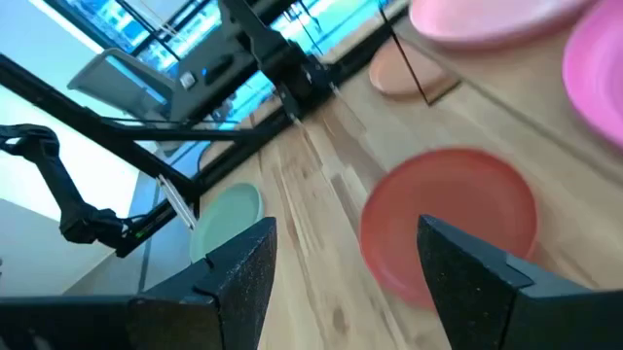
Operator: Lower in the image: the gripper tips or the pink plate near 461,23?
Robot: The gripper tips.
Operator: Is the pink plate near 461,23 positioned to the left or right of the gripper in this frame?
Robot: Right.
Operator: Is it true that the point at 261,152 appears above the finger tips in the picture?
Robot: Yes.
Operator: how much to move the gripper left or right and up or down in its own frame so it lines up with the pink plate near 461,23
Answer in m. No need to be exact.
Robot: Right by 0.14 metres, then up by 0.09 metres.
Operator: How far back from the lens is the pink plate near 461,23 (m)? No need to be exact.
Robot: 0.34 metres.
